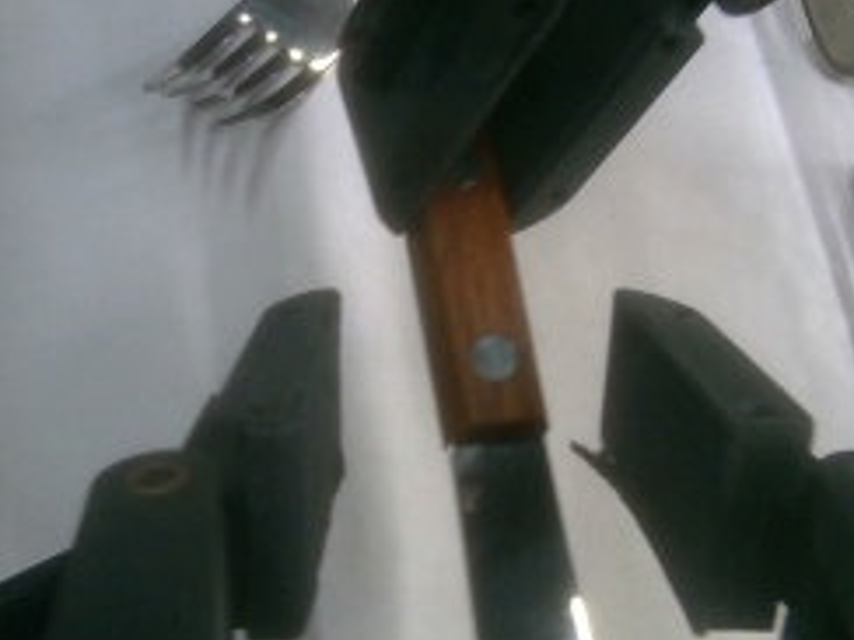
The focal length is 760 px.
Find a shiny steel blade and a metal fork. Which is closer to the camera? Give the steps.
Shiny steel blade: at (523, 596), depth ≈ 8.7 cm
Metal fork: at (264, 36), depth ≈ 16.6 cm
Depths: 8.7 < 16.6
Answer: shiny steel blade
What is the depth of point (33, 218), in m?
0.136
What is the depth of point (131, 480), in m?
0.067
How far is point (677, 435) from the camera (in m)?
0.081
